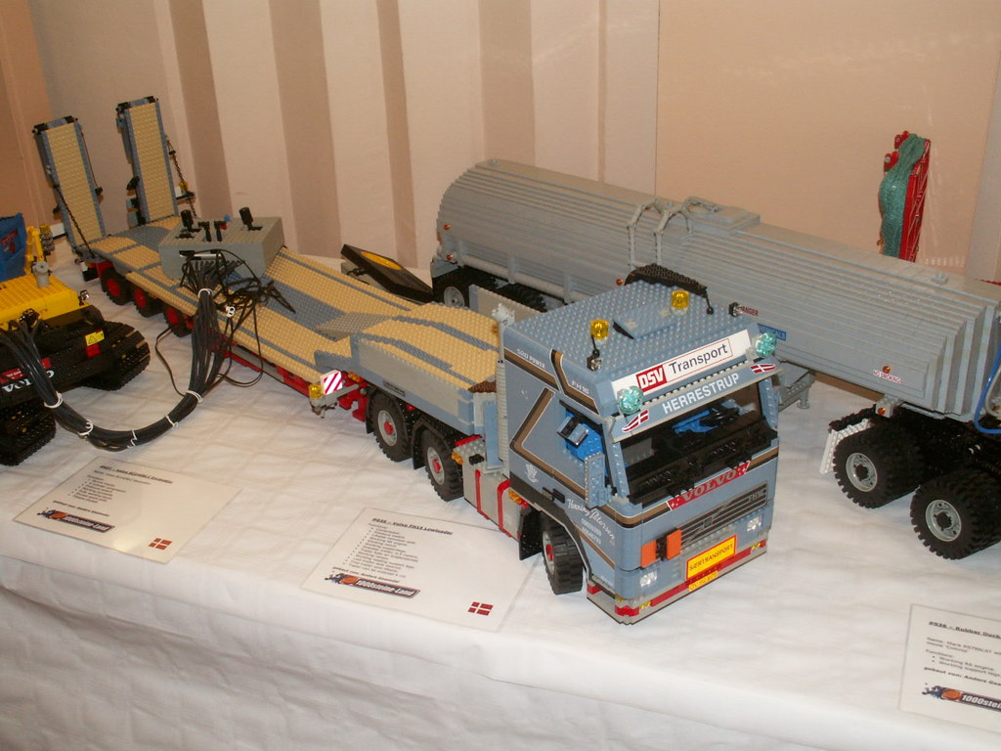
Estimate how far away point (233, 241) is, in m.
1.591
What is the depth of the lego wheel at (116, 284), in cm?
173.9
